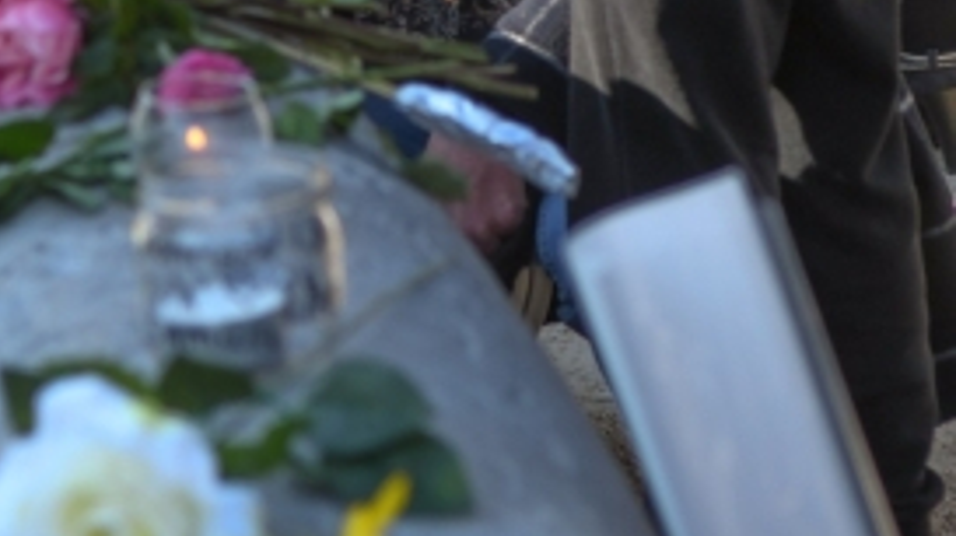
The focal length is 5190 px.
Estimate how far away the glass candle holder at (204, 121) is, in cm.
195.2
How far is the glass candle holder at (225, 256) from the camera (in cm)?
185.5
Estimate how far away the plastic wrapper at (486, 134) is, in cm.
215.6
